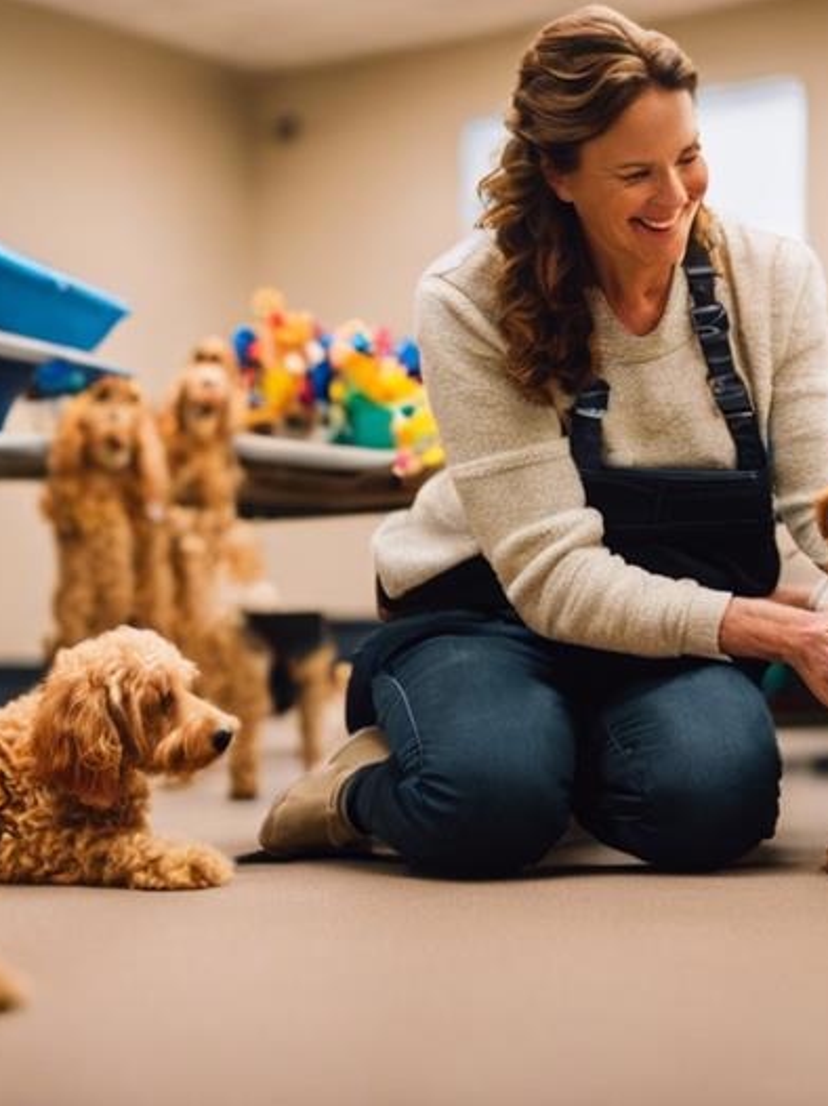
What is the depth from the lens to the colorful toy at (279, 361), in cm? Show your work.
Opposite edges: (273, 289), (272, 434)
Physical size across the view ~ 39.7 cm
Apparent size = sqrt((273 - 272)**2 + (434 - 289)**2) = 145 px
Focal length ~ 1820 px
Depth = focal length * physical size / apparent size = 1820 * 39.7 / 145 = 498.3 cm
